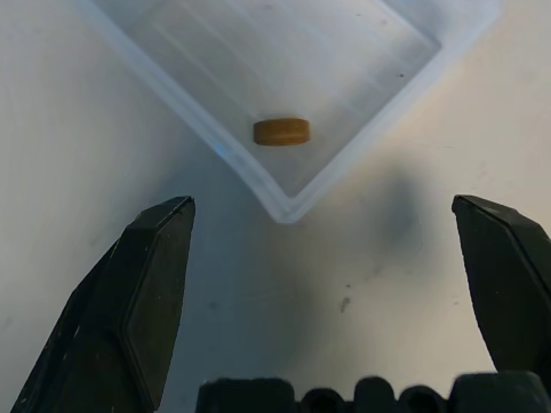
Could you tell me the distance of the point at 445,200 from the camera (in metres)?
0.172

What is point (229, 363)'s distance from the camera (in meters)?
0.162

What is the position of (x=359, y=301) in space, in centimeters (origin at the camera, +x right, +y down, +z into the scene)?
(3.0, 3.4, 16.5)

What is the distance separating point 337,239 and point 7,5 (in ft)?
0.587

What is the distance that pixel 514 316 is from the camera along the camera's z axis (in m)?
0.091

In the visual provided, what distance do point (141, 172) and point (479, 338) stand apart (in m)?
0.141

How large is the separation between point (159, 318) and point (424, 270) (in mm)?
104

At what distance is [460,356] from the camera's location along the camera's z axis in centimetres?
15.9

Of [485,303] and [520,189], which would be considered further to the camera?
[520,189]

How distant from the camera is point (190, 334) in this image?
16.5 centimetres

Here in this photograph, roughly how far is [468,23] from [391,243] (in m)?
0.101

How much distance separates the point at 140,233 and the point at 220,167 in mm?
78

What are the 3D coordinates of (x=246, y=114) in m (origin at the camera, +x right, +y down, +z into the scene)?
(-0.012, -0.037, 0.182)

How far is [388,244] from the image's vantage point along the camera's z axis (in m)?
0.169

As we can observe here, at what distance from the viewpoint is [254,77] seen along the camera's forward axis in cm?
18.5

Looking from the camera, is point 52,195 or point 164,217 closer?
point 164,217

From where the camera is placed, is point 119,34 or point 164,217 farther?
point 119,34

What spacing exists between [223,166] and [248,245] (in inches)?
1.29

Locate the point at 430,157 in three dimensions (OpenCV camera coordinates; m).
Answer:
(0.061, -0.019, 0.176)

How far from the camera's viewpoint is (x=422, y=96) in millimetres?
182

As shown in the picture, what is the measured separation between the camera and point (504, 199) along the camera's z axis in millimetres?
171
